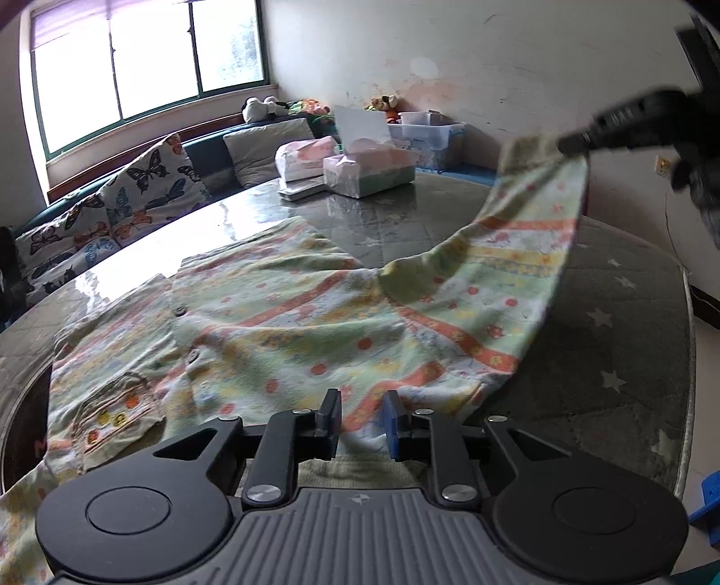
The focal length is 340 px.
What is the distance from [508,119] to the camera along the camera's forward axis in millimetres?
1339

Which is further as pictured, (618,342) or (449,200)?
(449,200)

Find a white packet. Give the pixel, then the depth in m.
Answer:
(306, 158), 0.562 m

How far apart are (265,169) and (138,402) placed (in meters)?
1.858

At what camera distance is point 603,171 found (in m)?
1.105

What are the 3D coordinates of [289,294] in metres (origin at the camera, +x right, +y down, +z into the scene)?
(-0.061, -0.019, 0.278)

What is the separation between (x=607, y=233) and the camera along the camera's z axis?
13.56 inches

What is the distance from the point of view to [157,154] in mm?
1381

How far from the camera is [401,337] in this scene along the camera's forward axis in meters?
0.221

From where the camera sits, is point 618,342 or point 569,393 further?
point 618,342

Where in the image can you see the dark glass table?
(387, 212)

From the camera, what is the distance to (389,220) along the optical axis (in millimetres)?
390

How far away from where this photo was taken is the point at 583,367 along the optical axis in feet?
0.618

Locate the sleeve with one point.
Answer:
(518, 243)

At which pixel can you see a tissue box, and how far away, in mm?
(369, 173), 440 mm

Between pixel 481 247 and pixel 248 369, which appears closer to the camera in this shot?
pixel 248 369

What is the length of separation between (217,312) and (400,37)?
2.025m

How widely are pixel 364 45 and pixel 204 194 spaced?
1.368 m

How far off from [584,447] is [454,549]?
0.150 meters

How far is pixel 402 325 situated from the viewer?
0.230 m

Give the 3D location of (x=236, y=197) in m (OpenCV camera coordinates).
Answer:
(-0.227, -0.215, 0.546)
